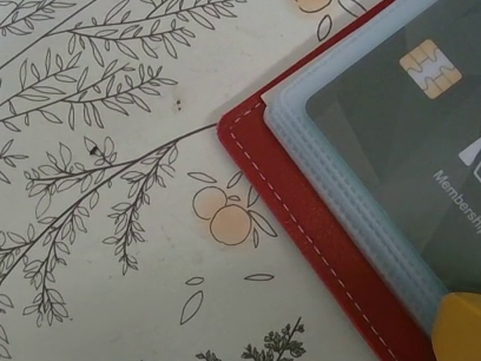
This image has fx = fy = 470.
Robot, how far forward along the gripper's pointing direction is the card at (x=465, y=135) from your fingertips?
0.02 m

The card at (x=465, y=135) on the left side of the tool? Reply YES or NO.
NO

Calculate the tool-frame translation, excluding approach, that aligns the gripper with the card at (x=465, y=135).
right 0.05 m, then up 0.03 m

